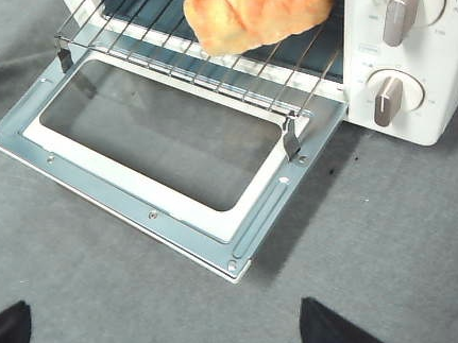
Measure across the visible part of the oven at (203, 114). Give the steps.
True span: about 38.2 cm
Opposite edges: (7, 114), (452, 114)
Span in the image = 452 - 7 = 445 px
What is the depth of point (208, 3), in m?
0.345
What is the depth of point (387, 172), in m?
0.376
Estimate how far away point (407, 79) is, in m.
0.304
